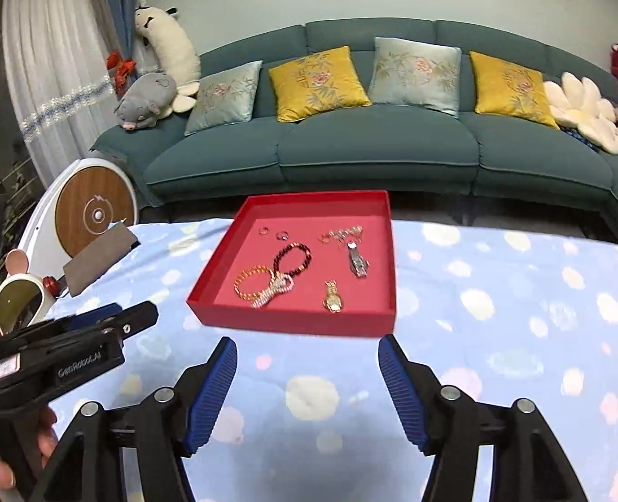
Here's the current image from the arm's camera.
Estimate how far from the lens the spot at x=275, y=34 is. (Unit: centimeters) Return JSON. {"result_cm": 121.3}
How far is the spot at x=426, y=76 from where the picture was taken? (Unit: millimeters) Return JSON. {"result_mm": 947}
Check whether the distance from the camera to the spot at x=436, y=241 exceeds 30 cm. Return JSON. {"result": true}
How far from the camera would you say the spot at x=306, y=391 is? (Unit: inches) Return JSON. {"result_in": 9.8}
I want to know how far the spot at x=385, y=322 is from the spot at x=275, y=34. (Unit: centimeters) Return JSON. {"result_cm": 164.1}
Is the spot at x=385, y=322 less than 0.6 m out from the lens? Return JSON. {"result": true}
